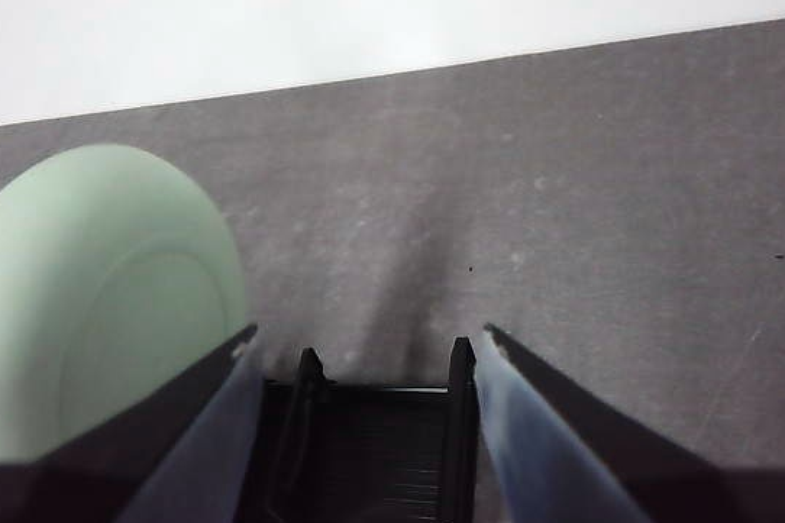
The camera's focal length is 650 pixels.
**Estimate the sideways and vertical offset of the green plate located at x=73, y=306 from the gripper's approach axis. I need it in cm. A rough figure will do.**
12 cm left, then 6 cm down

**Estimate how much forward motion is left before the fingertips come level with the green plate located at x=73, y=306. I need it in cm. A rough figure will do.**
14 cm

